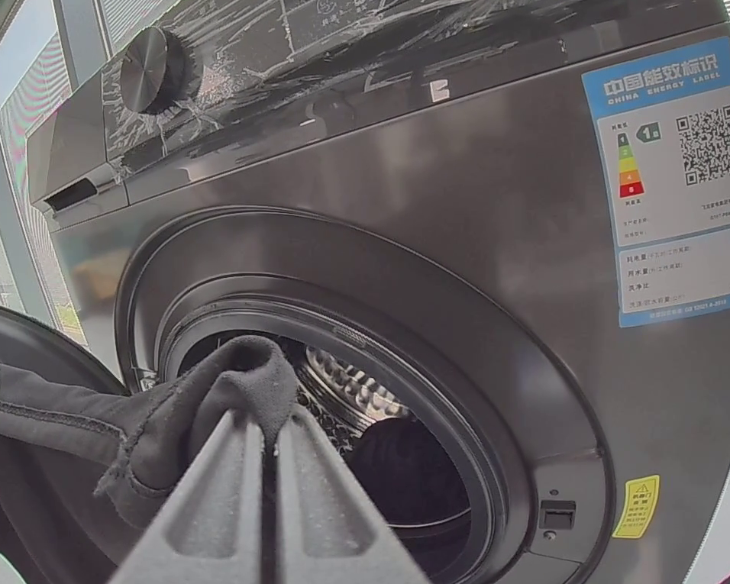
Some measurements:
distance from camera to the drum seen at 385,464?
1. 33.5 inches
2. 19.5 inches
2. 19.5 inches
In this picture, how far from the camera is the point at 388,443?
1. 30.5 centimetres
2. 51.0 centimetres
2. 51.0 centimetres
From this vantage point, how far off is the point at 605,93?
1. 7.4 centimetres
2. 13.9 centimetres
2. 13.9 centimetres
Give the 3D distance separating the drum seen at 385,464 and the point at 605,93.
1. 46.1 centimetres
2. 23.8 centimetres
1. 46.1 centimetres
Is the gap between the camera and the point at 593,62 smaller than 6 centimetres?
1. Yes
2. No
2. No
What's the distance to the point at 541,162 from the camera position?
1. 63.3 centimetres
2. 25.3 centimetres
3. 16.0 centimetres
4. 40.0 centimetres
3. 16.0 centimetres
